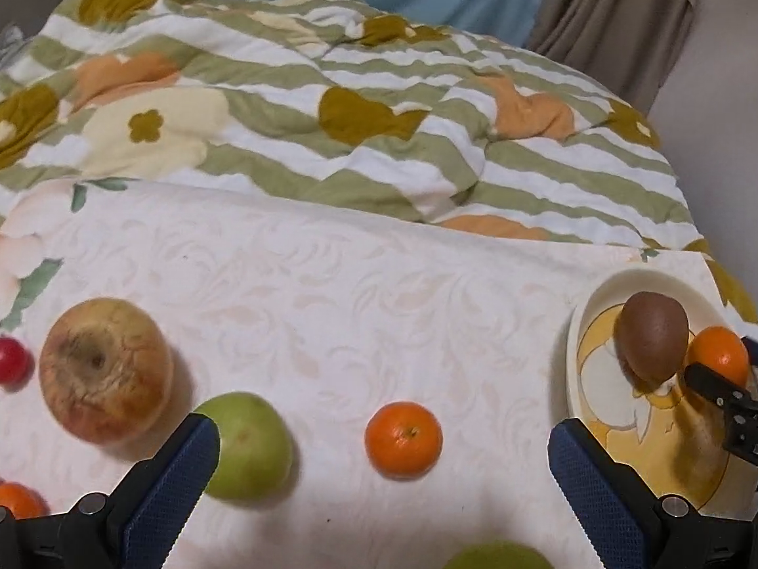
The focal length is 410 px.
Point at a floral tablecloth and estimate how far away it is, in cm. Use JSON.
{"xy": [322, 309], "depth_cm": 23.8}
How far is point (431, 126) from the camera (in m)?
0.566
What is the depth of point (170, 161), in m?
0.539
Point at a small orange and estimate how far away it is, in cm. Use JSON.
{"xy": [402, 439], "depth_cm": 17.6}
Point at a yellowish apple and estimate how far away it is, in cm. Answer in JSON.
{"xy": [104, 371], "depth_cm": 14.3}
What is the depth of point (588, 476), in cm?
8.3
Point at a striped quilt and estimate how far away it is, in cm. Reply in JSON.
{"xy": [322, 120], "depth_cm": 58.9}
